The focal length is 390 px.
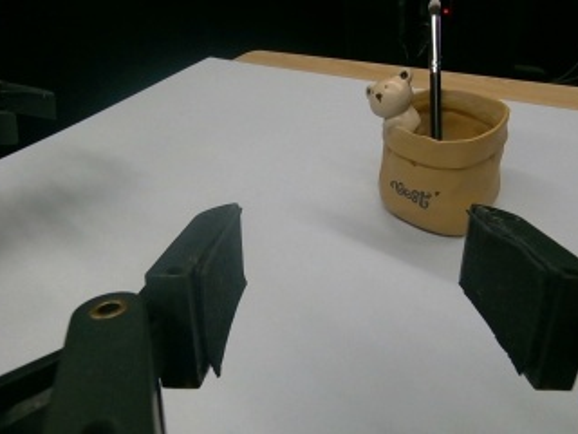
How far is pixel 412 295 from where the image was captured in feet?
0.78

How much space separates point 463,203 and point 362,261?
7.6cm

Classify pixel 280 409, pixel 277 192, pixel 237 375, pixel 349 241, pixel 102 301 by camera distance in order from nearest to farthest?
1. pixel 102 301
2. pixel 280 409
3. pixel 237 375
4. pixel 349 241
5. pixel 277 192

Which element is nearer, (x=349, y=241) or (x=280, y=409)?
(x=280, y=409)

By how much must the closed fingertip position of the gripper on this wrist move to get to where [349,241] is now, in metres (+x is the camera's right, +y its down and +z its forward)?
(0.027, 0.011, 0.173)

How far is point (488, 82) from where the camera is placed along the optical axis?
473 millimetres

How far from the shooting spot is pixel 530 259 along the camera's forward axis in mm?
69

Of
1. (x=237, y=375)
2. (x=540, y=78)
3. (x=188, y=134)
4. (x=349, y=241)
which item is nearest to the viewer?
(x=237, y=375)

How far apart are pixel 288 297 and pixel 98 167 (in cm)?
31.0

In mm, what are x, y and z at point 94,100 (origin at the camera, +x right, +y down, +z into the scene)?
(-360, -218, 759)

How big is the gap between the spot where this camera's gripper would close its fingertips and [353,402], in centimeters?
12.4

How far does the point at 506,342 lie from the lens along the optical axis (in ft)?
0.25

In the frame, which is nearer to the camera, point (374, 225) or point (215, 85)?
point (374, 225)

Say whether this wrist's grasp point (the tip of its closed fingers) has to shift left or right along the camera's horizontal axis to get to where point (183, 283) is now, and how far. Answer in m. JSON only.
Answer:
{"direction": "left", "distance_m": 0.035}

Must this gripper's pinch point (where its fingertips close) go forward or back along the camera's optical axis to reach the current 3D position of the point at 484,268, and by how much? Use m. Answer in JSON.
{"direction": "back", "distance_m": 0.027}

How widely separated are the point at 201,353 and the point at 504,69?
1.82 m

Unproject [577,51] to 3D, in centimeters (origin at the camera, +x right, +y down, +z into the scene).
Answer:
(118.3, -68.0, 151.3)

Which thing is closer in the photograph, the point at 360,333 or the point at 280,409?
the point at 280,409

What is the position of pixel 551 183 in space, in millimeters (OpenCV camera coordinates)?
(201, -26, 284)

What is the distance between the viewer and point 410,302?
0.767ft

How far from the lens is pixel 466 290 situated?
9.4 centimetres

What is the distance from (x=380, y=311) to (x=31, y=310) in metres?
0.25

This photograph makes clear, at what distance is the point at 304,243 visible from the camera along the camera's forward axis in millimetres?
294

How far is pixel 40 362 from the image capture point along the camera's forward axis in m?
0.07

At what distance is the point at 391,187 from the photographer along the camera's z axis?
272mm

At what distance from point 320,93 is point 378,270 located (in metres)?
0.30

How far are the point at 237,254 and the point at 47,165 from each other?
479mm
